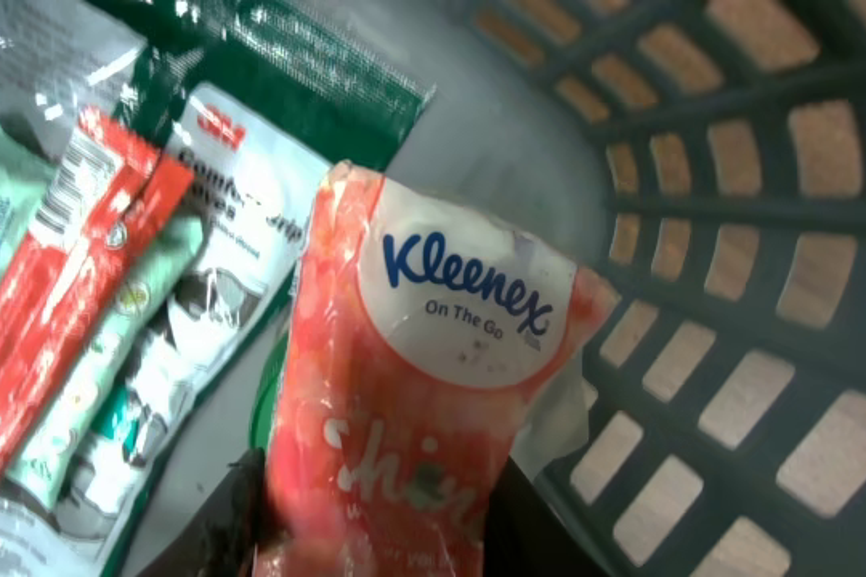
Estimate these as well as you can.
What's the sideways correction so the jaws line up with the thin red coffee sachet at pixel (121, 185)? Probably 7.5 centimetres left.
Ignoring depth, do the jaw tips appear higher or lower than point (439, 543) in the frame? The jaw tips are higher in the frame.
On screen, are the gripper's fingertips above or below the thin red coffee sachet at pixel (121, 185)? The gripper's fingertips appear below the thin red coffee sachet at pixel (121, 185) in the frame.
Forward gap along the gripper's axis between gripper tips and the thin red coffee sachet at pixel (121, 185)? 7.4 centimetres along the approach axis.
